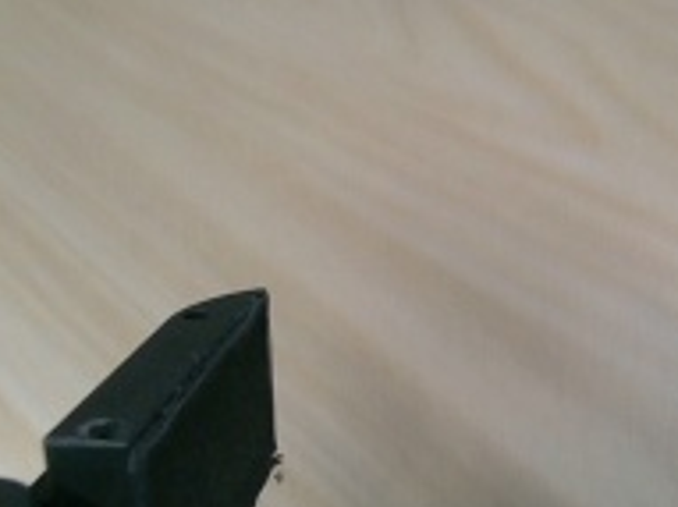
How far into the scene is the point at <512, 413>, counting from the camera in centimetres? 15.0
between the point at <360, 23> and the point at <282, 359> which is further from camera point at <360, 23>
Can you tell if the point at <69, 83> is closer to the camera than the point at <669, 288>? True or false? false
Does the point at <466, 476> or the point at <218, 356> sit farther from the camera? point at <466, 476>
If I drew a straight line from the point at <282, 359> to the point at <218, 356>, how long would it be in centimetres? 8.5
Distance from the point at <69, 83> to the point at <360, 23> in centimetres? 8.2
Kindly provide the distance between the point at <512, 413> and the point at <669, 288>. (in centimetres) 4.4
